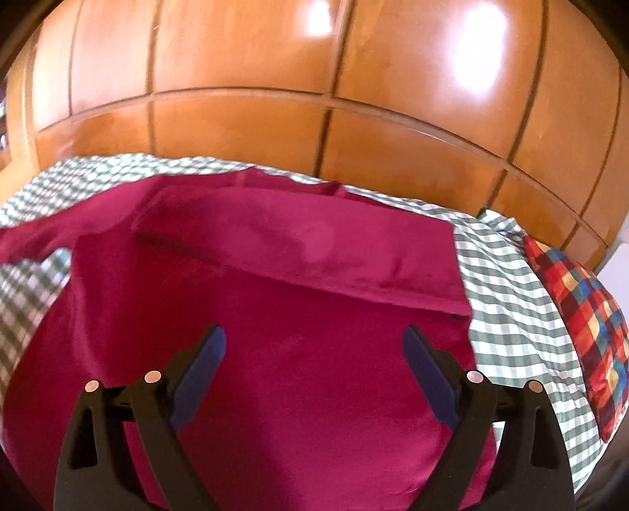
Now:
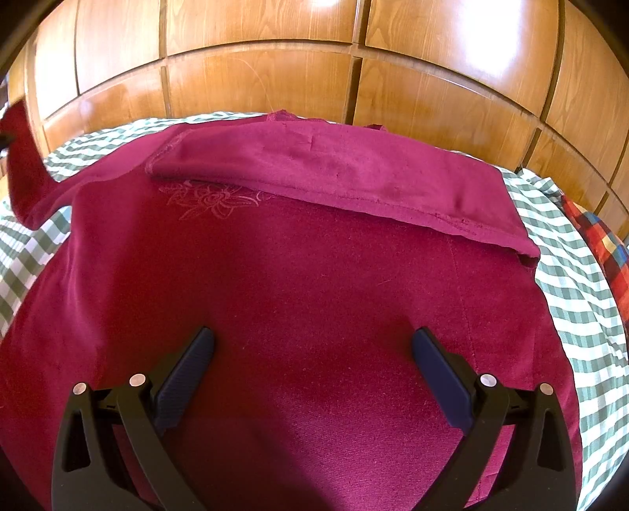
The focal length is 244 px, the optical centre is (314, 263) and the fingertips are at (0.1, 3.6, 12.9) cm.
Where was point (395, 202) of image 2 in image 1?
[331, 276]
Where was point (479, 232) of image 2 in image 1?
[404, 300]
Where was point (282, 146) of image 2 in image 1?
[245, 218]
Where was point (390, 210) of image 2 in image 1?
[325, 285]
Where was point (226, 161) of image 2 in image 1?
[197, 229]
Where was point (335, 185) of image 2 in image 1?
[284, 261]
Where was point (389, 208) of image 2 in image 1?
[325, 283]
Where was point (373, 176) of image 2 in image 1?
[319, 248]
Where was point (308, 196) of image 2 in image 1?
[261, 270]
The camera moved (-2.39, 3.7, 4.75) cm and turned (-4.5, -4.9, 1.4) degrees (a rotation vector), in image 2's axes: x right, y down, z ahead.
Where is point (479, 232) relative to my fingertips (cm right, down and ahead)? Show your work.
Match in image 1: (404, 300)
Lens distortion: too large to triangulate
Depth by eye ~ 14.7 cm
Right of the camera ~ 11.9 cm
Down from the camera ~ -2.3 cm
From the fingertips = (right, down, depth) - fingertips = (11.9, -2.3, 14.7) - (0.1, 3.6, 12.9) = (11.8, -5.9, 1.8) cm
If I closed now, would that point be between the fingertips? no
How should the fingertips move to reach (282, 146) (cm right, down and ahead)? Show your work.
Match in image 1: (245, 218)
Lens distortion: too large to triangulate
Depth by eye ~ 19.5 cm
Right of the camera ~ -2.8 cm
Down from the camera ~ -10.3 cm
From the fingertips = (right, down, depth) - fingertips = (-2.8, -10.3, 19.5) - (0.1, 3.6, 12.9) = (-2.9, -13.9, 6.6) cm
If I closed now, would that point be between the fingertips? no
